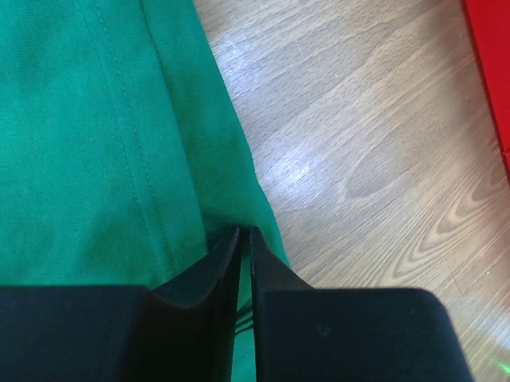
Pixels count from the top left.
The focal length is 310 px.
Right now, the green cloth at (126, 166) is 0.061 meters from the gripper tips.
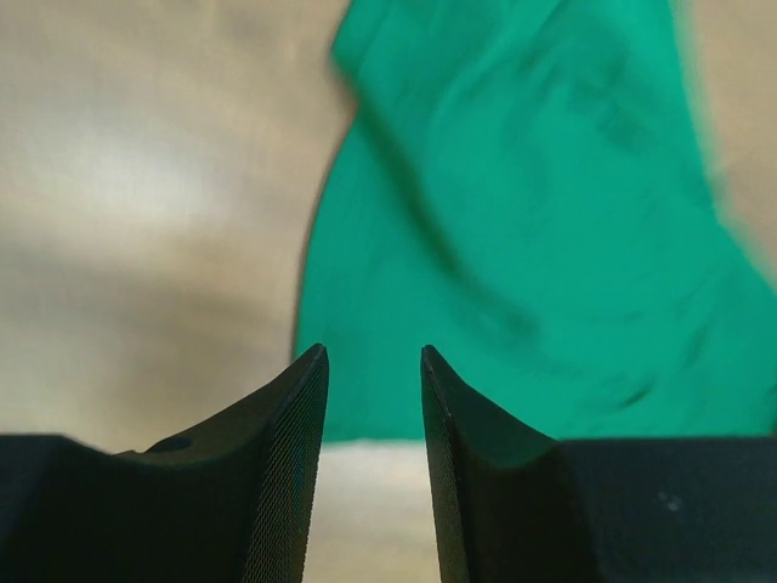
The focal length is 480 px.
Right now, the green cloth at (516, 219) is 0.157 meters from the gripper tips.
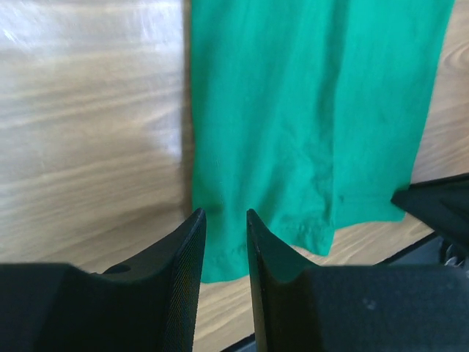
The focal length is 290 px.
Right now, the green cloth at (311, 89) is 0.101 meters from the gripper tips.
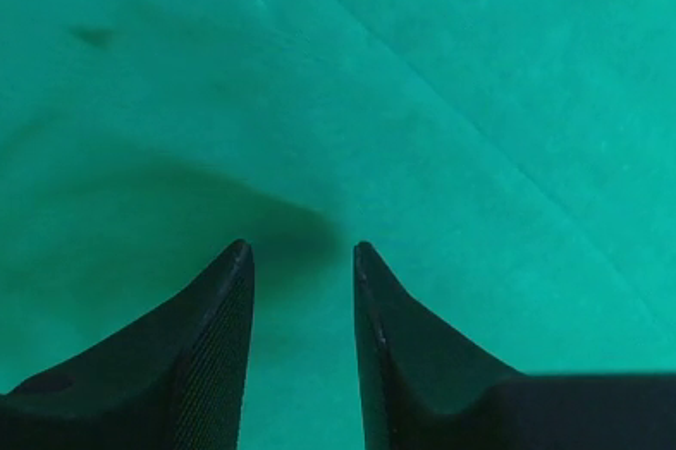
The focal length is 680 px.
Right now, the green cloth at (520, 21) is 0.074 meters from the gripper tips.
